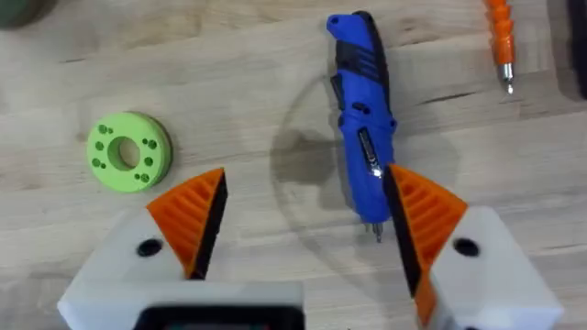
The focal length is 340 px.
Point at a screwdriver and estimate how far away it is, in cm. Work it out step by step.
Pixel: (362, 87)
Edges: (340, 130), (396, 122)
Size in the image = √((396 − 340)² + (130 − 122)²) = 57 px
True size ≈ 5.5 cm
Distance = focal length × true size / size in the image = 340 × 5.5 / 57 = 32.8 cm
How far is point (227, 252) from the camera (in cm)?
39.2
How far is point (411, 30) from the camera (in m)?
0.340
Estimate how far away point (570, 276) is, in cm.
35.9
